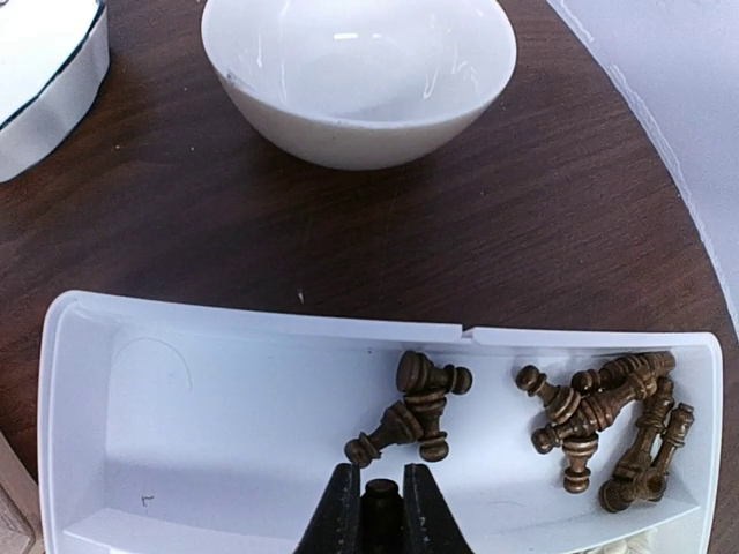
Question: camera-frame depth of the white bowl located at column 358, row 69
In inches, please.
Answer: 6.7 in

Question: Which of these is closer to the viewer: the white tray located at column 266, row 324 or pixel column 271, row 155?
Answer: the white tray located at column 266, row 324

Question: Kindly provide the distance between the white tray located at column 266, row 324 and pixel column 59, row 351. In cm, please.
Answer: 7.1 cm

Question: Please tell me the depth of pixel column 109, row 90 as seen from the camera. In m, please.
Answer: 0.165 m

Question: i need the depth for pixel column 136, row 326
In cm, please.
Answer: 13.6 cm

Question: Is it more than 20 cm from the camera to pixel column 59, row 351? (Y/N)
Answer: N

